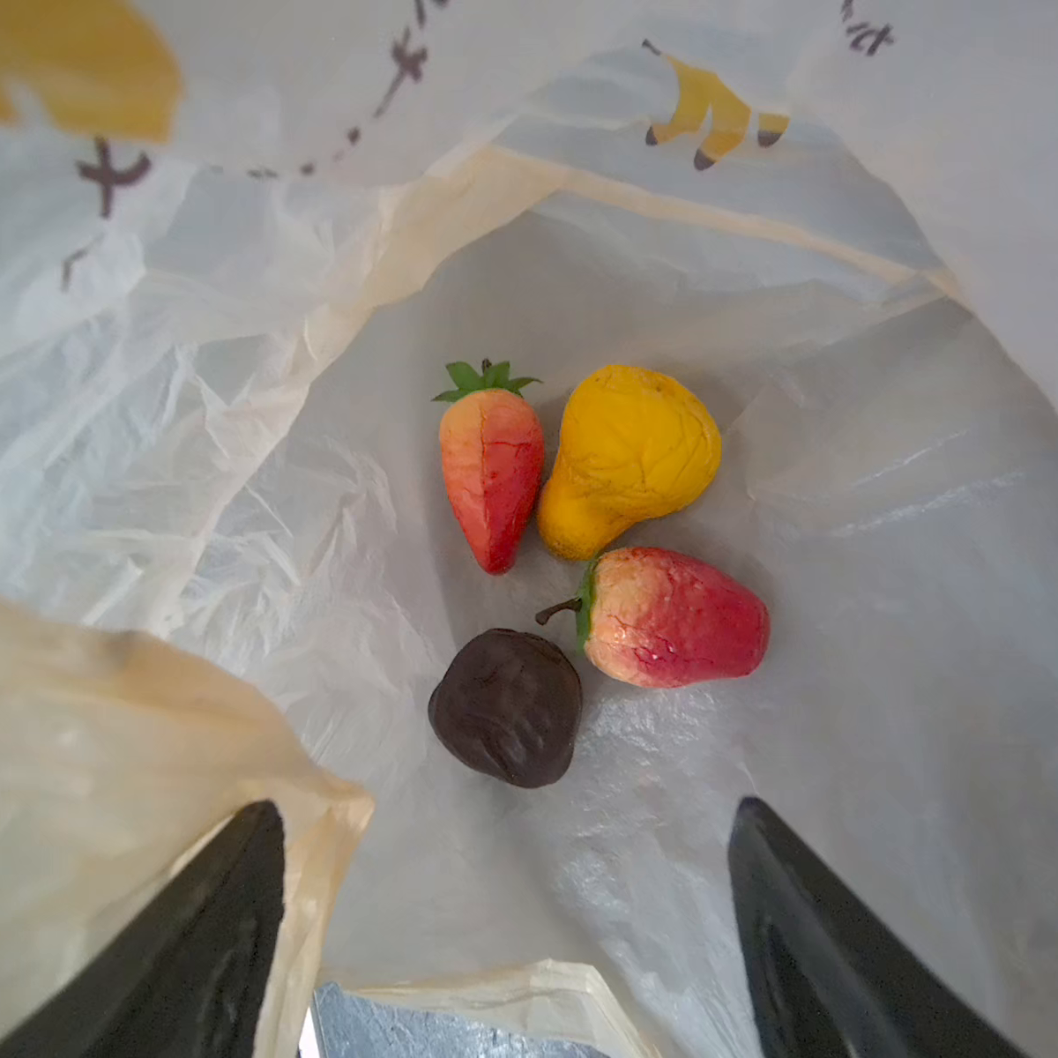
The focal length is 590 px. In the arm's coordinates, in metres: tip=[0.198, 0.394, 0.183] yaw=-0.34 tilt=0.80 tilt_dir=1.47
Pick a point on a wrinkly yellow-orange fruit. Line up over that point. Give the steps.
Wrinkly yellow-orange fruit: pixel (639, 435)
Going straight down, the gripper lands at: (591, 757)
Offset right in the image ≈ 0.028 m
Offset up in the image ≈ 0.110 m
Image right, in the arm's axes = (cos(yaw), sin(yaw)) = (cos(-0.34), sin(-0.34)) = (0.943, -0.333)
Image up, in the arm's axes = (-sin(yaw), cos(yaw)) = (0.333, 0.943)
Move = offset right · image right + offset up · image up = 0.028 · (0.943, -0.333) + 0.110 · (0.333, 0.943) = (0.063, 0.094) m
Goal = tip + move = (0.198, 0.394) + (0.063, 0.094) = (0.261, 0.488) m
Length of the move = √(0.063² + 0.094²) = 0.113 m
Lined up before moving (within 0.02 m)? 0.113 ≥ 0.02, so no
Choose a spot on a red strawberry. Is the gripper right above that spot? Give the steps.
Red strawberry: pixel (493, 431)
Going straight down, the gripper lands at: (591, 757)
Offset right in the image ≈ -0.030 m
Offset up in the image ≈ 0.121 m
Image right, in the arm's axes = (cos(yaw), sin(yaw)) = (cos(-0.34), sin(-0.34)) = (0.943, -0.333)
Image up, in the arm's axes = (-sin(yaw), cos(yaw)) = (0.333, 0.943)
Move = offset right · image right + offset up · image up = -0.030 · (0.943, -0.333) + 0.121 · (0.333, 0.943) = (0.012, 0.124) m
Goal = tip + move = (0.198, 0.394) + (0.012, 0.124) = (0.210, 0.518) m
Length of the move = √(0.012² + 0.124²) = 0.125 m
Lined up (within 0.02 m)? 0.125 ≥ 0.02, so no
